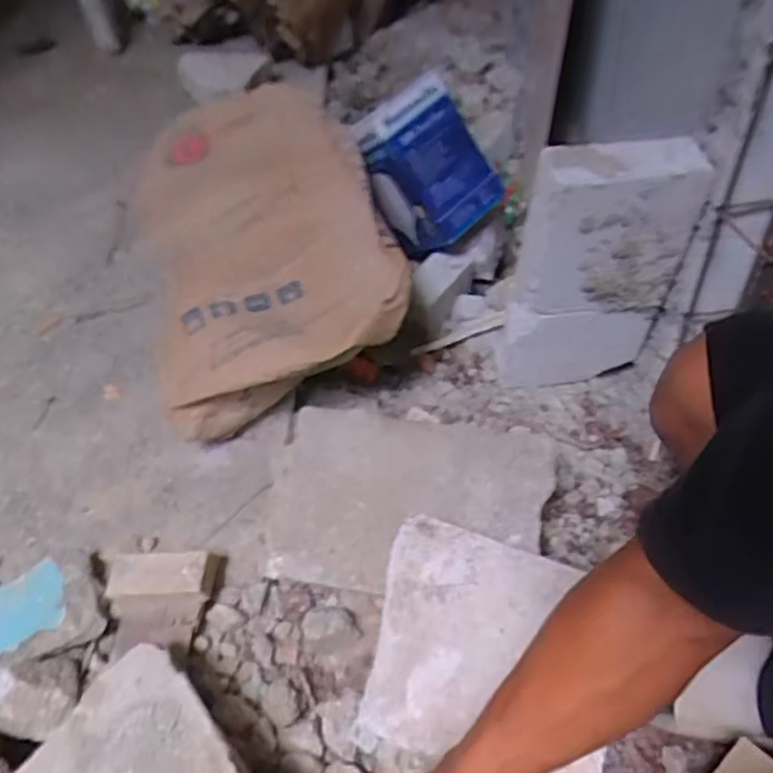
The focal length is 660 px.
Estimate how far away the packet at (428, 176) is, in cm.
107.1
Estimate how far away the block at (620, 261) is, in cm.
86.6
